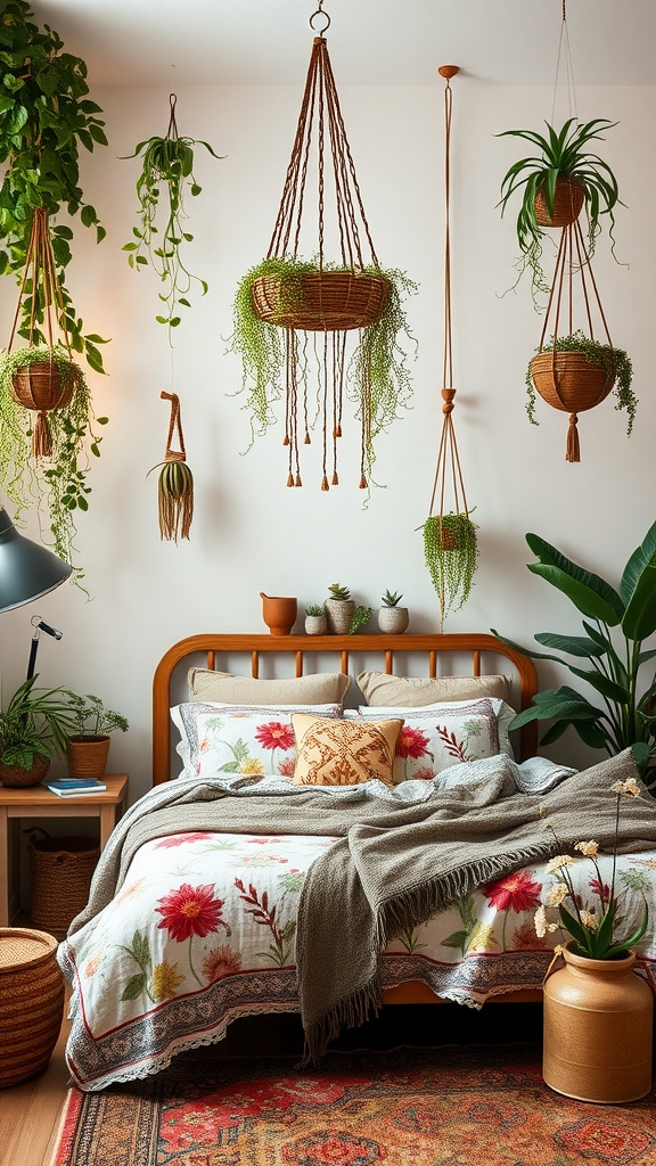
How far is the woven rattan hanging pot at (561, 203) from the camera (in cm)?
389.1
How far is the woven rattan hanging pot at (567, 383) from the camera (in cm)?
411.7
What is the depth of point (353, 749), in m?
4.023
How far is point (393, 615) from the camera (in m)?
4.676
